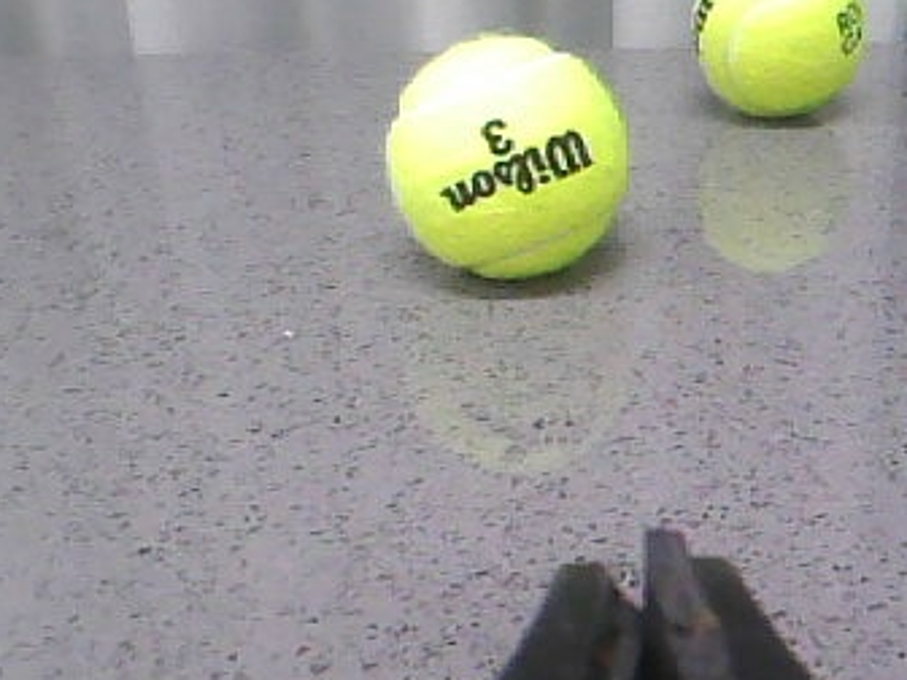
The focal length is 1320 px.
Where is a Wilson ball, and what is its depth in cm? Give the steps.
Position in the image: (503, 155)
Opposite edges: (387, 157), (630, 157)
Size in the image = 630 - 387 = 243 px
Real size ≈ 6.9 cm
Depth = focal length · real size / size in the image = 1320 · 6.9 / 243 = 37.5 cm
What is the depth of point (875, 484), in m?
0.287
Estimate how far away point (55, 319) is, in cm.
37.3
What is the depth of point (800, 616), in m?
0.247
